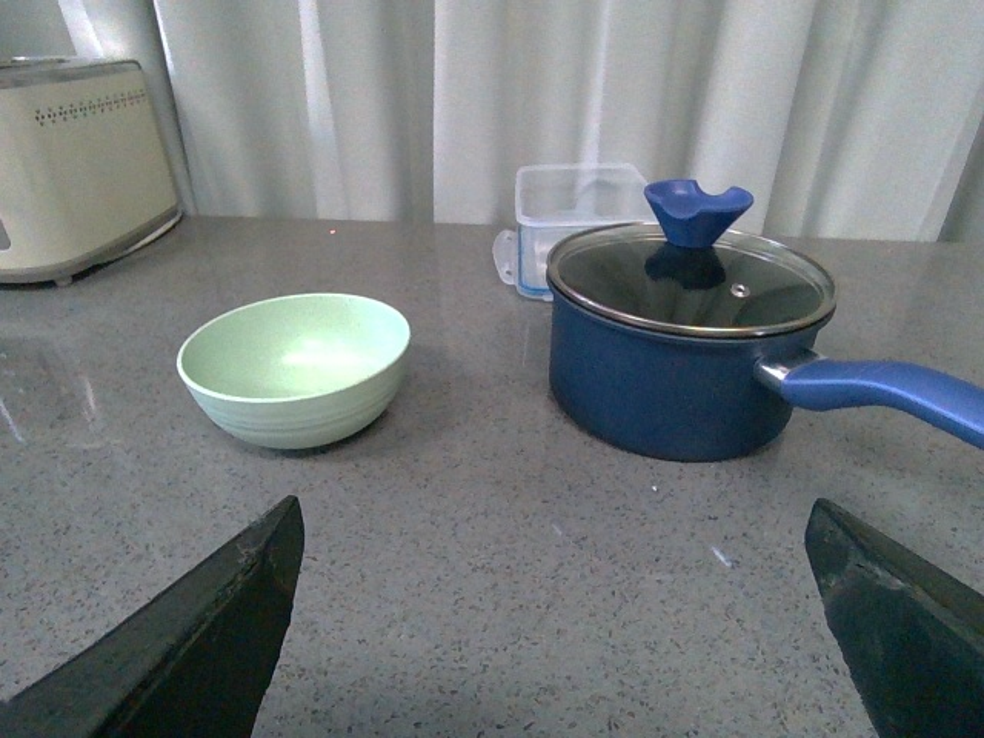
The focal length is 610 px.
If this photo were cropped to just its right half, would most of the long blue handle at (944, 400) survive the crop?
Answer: yes
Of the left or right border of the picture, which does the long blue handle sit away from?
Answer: left
